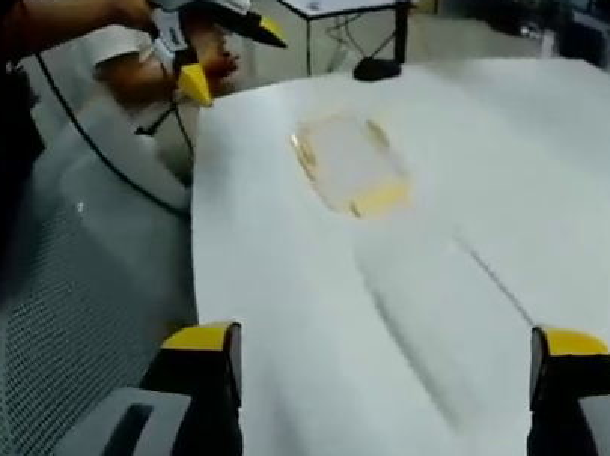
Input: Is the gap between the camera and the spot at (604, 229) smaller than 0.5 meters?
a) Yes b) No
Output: a
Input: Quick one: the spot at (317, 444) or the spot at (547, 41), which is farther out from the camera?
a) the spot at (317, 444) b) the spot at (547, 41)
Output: b
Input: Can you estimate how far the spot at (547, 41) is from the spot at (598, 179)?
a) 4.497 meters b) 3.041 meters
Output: a
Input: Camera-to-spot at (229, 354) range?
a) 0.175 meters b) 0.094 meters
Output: b
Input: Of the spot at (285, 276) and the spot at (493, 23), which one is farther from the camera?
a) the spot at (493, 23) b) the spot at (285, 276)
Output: a
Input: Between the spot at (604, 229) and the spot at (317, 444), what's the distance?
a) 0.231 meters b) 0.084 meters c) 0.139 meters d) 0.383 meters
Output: d
